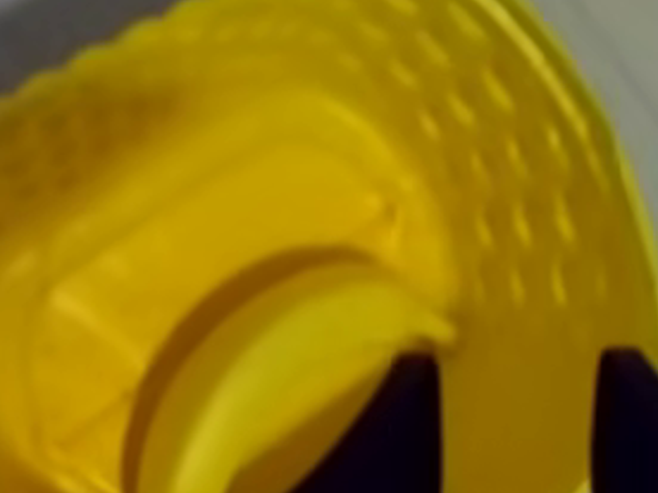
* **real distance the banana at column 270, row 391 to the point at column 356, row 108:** 11.4 centimetres
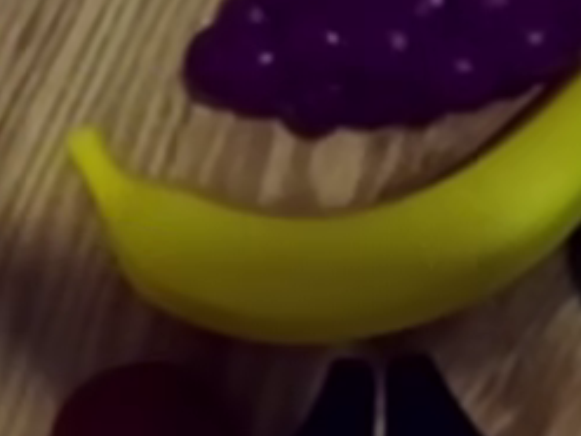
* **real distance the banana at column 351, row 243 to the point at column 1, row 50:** 13.2 centimetres
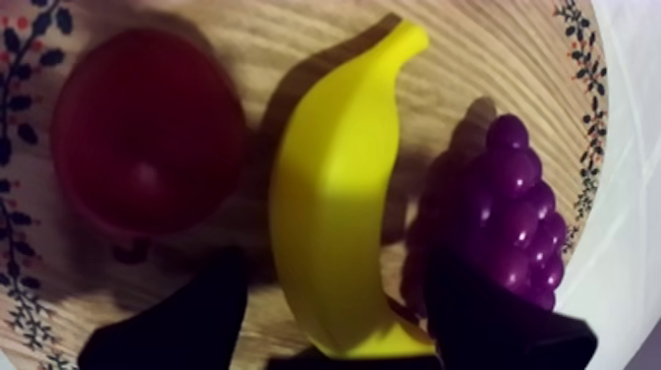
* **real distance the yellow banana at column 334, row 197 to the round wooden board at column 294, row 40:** 5.6 centimetres
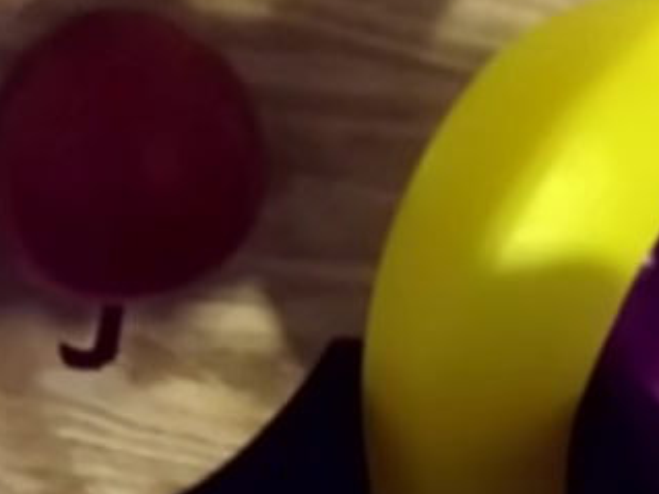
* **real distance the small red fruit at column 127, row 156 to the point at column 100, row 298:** 2.7 centimetres
